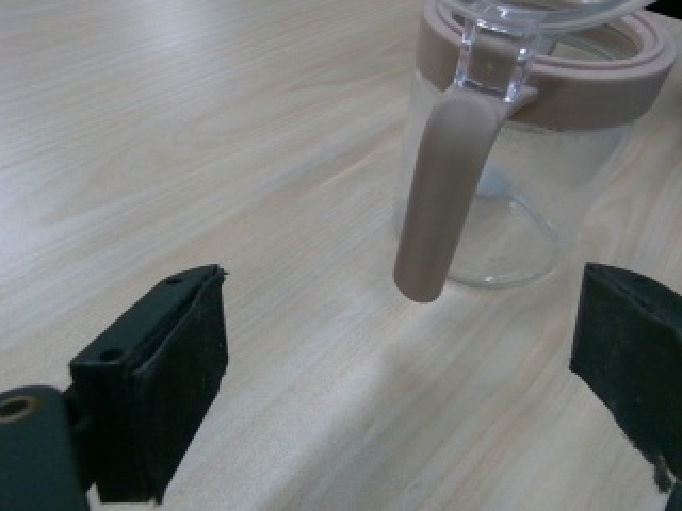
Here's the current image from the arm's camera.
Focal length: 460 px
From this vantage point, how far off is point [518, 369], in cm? About 16.3 centimetres.
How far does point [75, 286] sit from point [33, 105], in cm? About 14.7 centimetres.
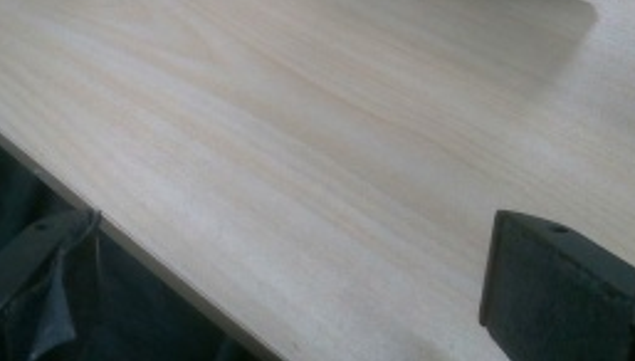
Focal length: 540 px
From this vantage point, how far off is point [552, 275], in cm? About 8.4 centimetres.
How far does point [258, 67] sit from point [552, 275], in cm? About 11.5 centimetres.
